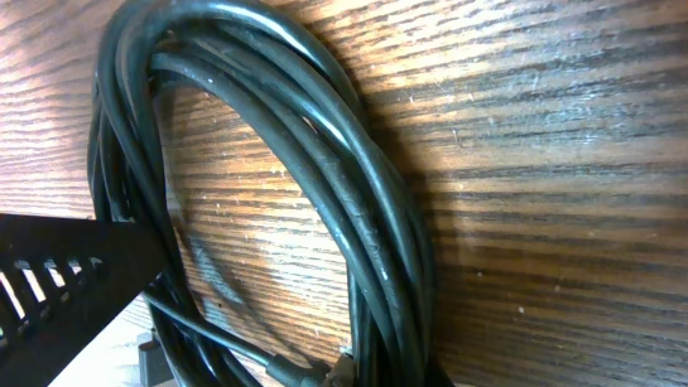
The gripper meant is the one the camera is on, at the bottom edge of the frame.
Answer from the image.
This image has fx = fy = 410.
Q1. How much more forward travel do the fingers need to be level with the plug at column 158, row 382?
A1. Something like 57 millimetres.

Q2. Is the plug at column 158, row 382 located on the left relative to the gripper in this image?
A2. yes

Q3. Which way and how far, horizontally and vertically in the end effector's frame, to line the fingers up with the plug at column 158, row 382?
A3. It's 104 millimetres left and 62 millimetres down.

